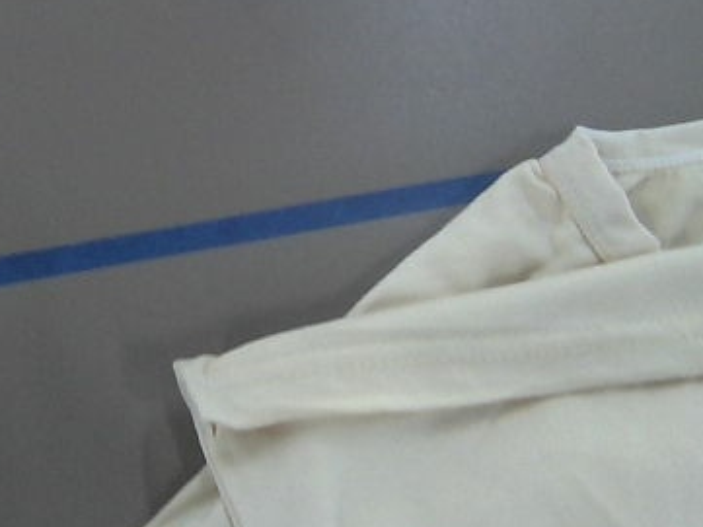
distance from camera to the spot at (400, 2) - 33.4 cm
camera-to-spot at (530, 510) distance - 28.5 cm
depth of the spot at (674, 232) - 32.4 cm
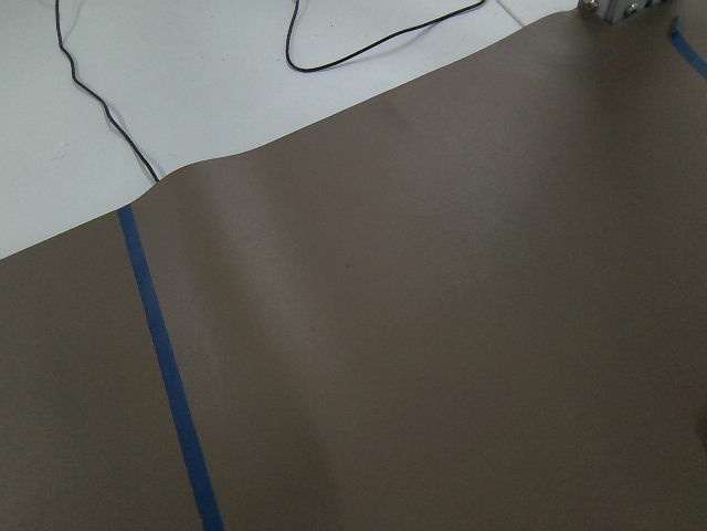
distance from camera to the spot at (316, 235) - 32.6 cm
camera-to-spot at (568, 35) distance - 37.5 cm
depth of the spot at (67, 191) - 50.9 cm
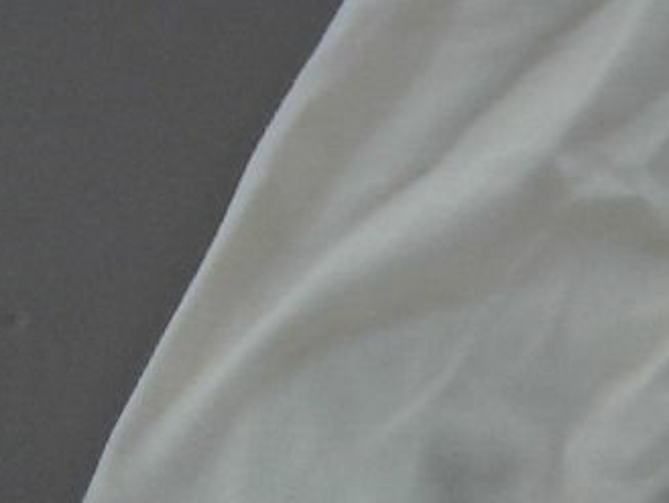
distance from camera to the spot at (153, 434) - 17.2 cm
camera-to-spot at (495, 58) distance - 18.0 cm
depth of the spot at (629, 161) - 16.8 cm
